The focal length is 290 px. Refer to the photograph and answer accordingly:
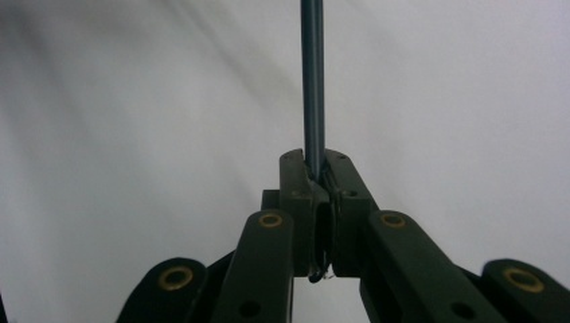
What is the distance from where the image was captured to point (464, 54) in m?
0.227

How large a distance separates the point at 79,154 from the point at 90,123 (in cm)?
2.1

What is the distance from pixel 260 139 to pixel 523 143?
0.178 m

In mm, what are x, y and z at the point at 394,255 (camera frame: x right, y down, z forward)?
(23, 19, 60)

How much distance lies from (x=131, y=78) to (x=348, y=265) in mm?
189

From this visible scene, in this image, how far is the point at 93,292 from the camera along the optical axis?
0.146 meters

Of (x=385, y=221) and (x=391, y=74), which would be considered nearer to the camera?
(x=385, y=221)

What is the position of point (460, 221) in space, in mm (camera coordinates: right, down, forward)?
(103, 35, 171)

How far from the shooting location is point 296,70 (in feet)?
0.685

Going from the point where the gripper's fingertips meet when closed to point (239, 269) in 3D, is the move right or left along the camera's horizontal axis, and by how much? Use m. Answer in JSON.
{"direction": "left", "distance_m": 0.017}

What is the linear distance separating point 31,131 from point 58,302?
104mm

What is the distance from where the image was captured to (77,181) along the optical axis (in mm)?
168

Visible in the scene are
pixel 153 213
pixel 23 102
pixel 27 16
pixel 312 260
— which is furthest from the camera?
pixel 27 16

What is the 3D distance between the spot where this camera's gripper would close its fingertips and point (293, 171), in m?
0.021

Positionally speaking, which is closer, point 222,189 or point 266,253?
point 266,253

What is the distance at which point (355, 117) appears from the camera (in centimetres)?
19.6

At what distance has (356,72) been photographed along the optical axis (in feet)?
0.697

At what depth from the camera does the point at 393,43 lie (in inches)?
8.91

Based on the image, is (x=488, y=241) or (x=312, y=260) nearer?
(x=312, y=260)

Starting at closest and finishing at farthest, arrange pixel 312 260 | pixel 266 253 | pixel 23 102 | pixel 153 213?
pixel 266 253 → pixel 312 260 → pixel 153 213 → pixel 23 102

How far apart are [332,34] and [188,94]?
0.119m

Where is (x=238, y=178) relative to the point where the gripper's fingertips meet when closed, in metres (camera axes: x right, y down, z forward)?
(-0.036, 0.004, 0.061)

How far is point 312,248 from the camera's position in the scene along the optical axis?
80mm

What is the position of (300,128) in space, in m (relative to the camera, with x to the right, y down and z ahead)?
(0.010, -0.021, 0.190)

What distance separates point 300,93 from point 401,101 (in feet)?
0.233

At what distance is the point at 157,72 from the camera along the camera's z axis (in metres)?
0.201

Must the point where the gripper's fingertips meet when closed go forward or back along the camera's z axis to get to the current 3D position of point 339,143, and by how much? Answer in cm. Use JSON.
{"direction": "forward", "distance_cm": 7.5}
